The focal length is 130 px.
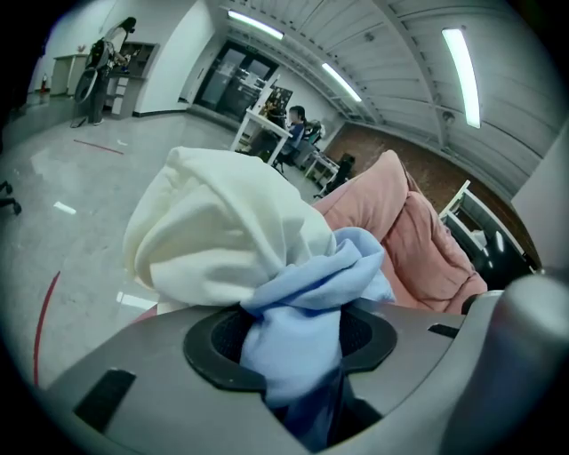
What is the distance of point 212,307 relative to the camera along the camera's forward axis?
0.238 feet

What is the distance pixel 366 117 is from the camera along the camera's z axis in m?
3.13

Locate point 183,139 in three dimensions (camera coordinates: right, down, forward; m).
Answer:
(-1.616, -1.370, 1.562)

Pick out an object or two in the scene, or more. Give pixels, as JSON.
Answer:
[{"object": "cloth", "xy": [232, 232]}, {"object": "seat", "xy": [418, 241]}]

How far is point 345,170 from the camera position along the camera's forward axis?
2354mm

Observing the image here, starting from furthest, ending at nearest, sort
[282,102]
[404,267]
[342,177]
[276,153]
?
1. [342,177]
2. [276,153]
3. [282,102]
4. [404,267]

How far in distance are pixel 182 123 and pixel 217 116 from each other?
1724 mm

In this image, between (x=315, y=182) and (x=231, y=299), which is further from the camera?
(x=315, y=182)

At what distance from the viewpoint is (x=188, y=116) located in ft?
8.02

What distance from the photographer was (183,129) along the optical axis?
5.853 ft

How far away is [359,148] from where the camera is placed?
3368 millimetres

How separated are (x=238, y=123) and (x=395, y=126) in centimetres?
458.1

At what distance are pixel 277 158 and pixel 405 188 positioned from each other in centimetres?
200.2

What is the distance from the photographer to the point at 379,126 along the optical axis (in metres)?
2.86

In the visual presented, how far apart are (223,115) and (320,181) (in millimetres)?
3808

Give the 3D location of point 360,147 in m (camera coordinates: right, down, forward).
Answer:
(2.140, -2.364, 3.351)

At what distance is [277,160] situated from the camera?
6.519ft

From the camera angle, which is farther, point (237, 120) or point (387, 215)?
point (237, 120)
